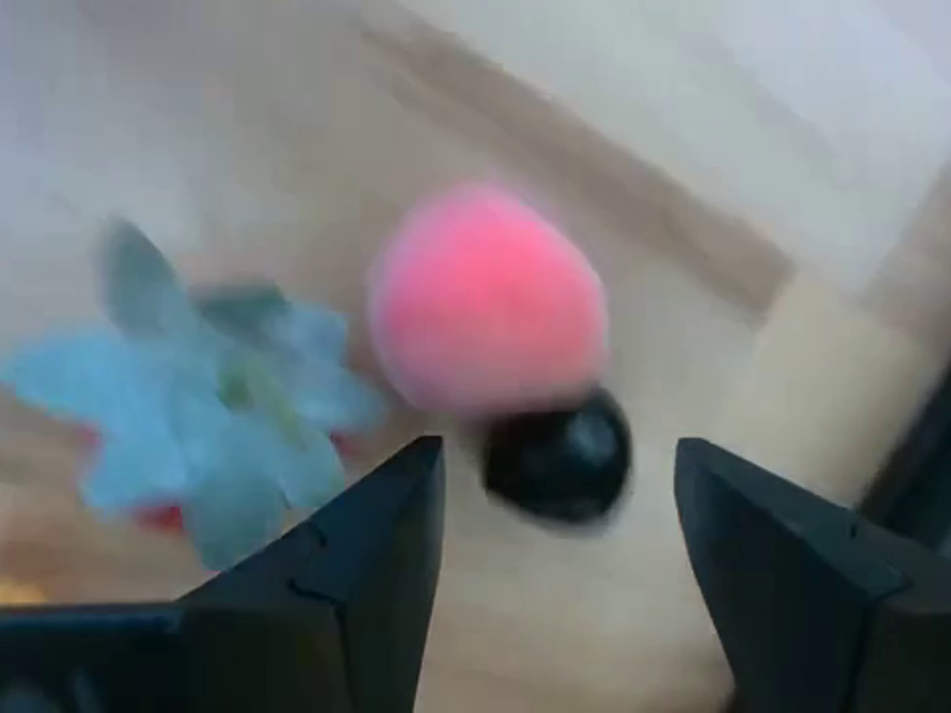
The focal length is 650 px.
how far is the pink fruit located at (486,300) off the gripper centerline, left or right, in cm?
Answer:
Left: 1.5 cm.
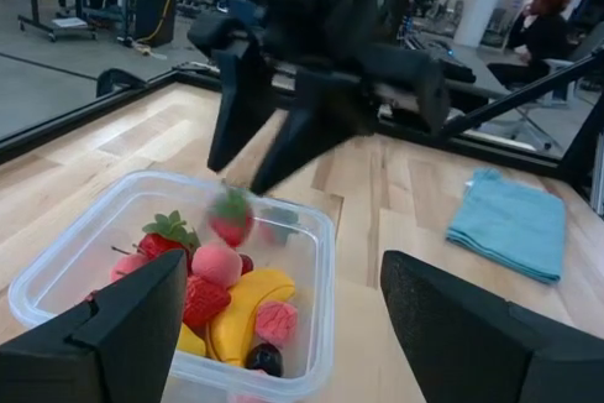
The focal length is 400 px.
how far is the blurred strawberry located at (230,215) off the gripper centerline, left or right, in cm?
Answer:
Left: 2.7 cm.
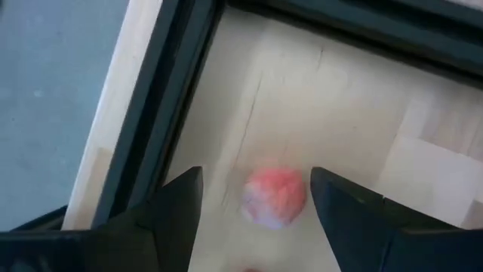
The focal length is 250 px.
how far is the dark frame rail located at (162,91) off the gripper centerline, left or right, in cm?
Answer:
Left: 4.3 cm.
